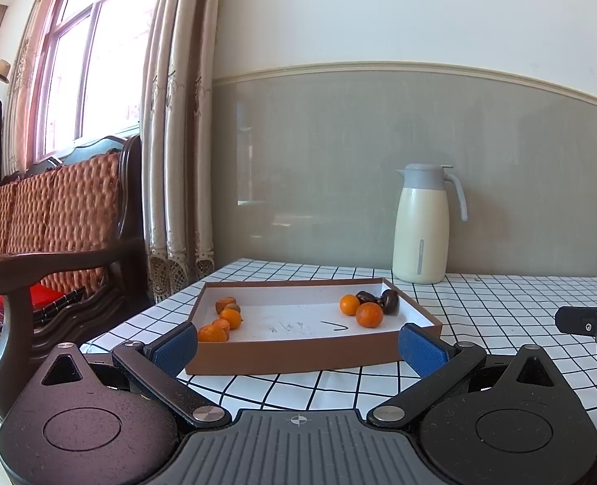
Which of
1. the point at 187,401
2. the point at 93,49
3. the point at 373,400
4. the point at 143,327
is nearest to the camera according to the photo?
the point at 187,401

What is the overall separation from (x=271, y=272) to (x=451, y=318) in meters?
0.446

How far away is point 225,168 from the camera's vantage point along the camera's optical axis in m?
0.907

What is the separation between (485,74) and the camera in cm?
65.6

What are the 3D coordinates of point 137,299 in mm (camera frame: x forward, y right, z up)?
(868, -510, -176)

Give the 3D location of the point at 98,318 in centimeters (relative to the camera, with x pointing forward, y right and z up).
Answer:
(72.6, -57.5, -21.5)

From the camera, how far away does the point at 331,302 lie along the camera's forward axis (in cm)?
56.3

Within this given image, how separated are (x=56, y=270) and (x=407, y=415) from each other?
0.769m

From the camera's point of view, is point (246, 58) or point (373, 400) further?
point (246, 58)

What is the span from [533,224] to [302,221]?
0.683 m

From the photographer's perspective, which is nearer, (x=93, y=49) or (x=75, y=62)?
(x=93, y=49)

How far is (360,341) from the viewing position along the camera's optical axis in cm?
35.4

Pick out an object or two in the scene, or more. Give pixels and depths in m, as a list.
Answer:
- box [299,350]: 0.344 m

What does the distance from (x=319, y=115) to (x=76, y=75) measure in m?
1.430

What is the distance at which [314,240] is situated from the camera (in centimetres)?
86.7

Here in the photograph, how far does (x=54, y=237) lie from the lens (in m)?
0.924

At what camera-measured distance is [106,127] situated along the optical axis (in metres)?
1.202

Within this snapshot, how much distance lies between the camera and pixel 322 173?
83.4cm
